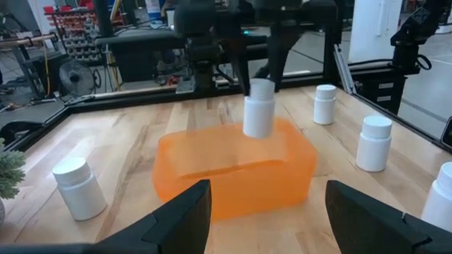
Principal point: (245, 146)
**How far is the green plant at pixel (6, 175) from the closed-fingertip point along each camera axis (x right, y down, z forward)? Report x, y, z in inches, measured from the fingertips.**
(-11.7, 0.6, 7.8)

